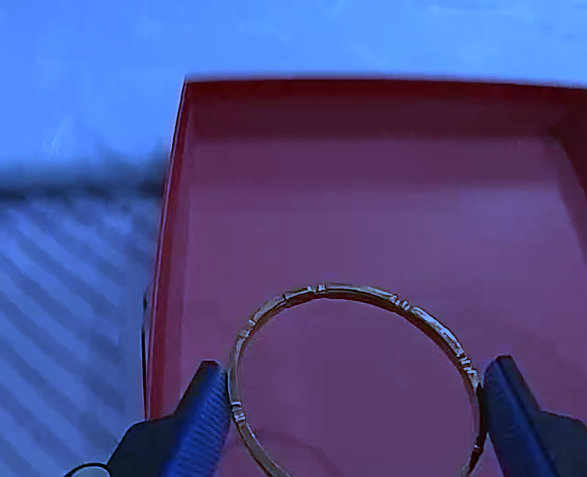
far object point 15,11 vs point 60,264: point 15,11
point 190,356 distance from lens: 24.5cm
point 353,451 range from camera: 22.5cm
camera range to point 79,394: 24.6cm
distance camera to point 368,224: 28.8cm
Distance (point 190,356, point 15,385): 9.4cm
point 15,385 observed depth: 24.6cm
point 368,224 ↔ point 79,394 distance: 16.8cm
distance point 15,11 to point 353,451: 49.0cm
